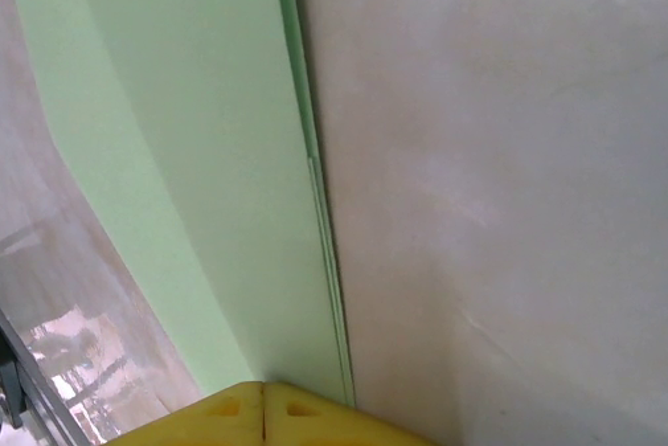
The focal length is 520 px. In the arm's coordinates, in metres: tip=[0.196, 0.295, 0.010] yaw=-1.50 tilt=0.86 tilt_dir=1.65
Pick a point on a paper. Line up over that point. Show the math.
Paper: pixel (192, 129)
Spot straight below the gripper: (274, 402)
Gap right in the image ~ -0.021 m
Gap up in the image ~ 0.048 m
Image right, in the arm's axes = (cos(yaw), sin(yaw)) = (cos(-1.50), sin(-1.50)) = (0.071, -0.997)
Image up, in the arm's axes = (-sin(yaw), cos(yaw)) = (0.997, 0.071)
Move = gap right * image right + gap up * image up = -0.021 * (0.071, -0.997) + 0.048 * (0.997, 0.071) = (0.046, 0.024) m
New position = tip + move = (0.196, 0.295) + (0.046, 0.024) = (0.242, 0.319) m
Length of the move = sqrt(0.046**2 + 0.024**2) = 0.052 m
Lined up already (within 0.02 m)? 0.052 >= 0.02, so no
